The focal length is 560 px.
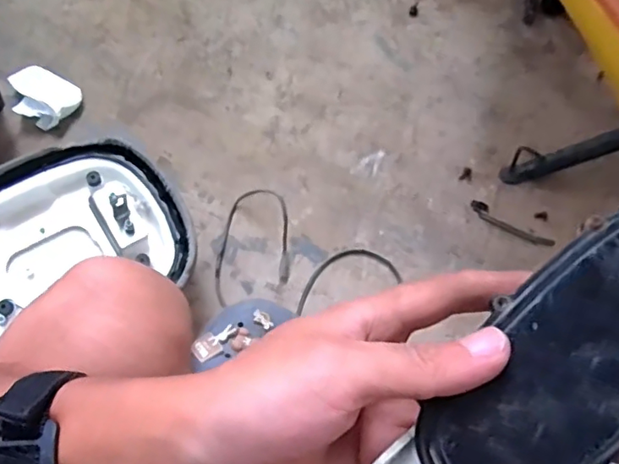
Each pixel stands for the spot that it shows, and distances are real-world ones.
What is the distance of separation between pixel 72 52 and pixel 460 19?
0.63 m

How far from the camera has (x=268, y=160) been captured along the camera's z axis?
0.86 m

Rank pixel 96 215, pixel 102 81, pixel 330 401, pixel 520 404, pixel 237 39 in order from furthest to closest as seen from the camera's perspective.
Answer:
1. pixel 237 39
2. pixel 102 81
3. pixel 96 215
4. pixel 520 404
5. pixel 330 401

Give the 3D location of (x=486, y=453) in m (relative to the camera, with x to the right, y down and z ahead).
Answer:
(0.057, 0.075, 0.204)

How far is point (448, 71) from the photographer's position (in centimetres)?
97.2

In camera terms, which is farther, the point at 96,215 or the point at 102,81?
the point at 102,81

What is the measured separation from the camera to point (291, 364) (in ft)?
0.64

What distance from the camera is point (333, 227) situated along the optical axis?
2.701 feet

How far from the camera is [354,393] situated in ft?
0.63

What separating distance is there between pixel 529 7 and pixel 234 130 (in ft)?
1.75

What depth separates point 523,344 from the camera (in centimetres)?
21.6

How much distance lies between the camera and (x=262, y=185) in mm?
841

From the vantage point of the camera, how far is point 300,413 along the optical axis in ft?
0.61

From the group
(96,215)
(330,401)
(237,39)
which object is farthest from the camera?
(237,39)

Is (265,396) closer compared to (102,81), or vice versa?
(265,396)

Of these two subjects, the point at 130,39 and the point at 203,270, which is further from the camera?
the point at 130,39

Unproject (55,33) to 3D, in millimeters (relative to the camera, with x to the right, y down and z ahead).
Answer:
(-416, -329, 869)

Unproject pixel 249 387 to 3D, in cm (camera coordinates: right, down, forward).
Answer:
(-2.2, 5.6, 19.7)

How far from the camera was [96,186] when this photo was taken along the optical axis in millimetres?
709

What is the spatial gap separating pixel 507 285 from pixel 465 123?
0.74 meters

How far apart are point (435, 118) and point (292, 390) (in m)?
0.80

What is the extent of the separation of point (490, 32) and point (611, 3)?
0.872ft

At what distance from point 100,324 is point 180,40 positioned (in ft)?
2.42
